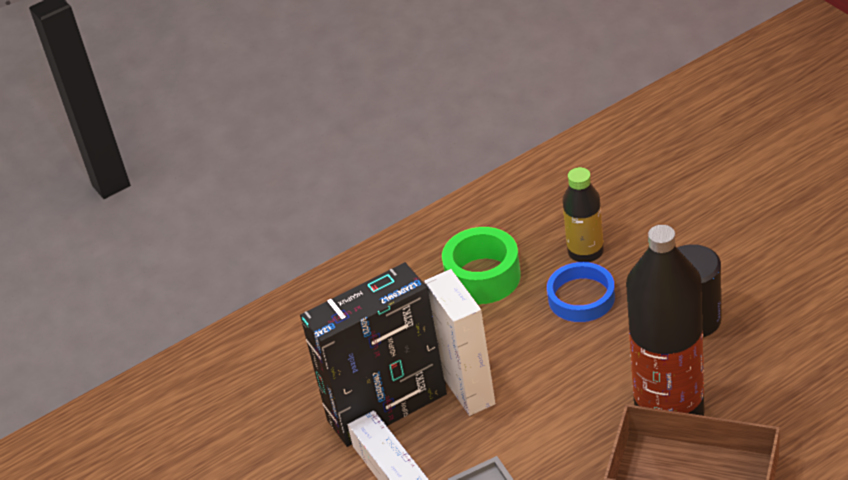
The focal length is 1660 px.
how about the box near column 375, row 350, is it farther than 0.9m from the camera Yep
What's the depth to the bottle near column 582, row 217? About 2.27m.
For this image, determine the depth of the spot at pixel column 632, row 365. 2.04m or so.
